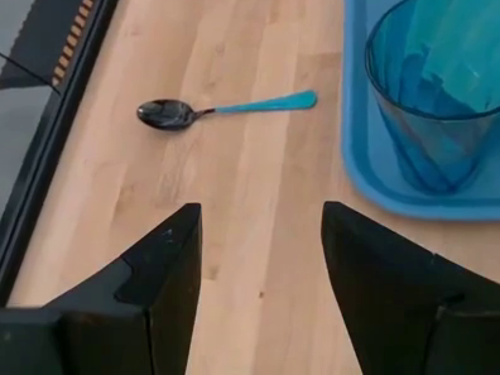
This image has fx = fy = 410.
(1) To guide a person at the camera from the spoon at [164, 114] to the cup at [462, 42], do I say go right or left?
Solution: right
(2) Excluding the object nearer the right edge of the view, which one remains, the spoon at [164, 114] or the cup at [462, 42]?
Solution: the spoon
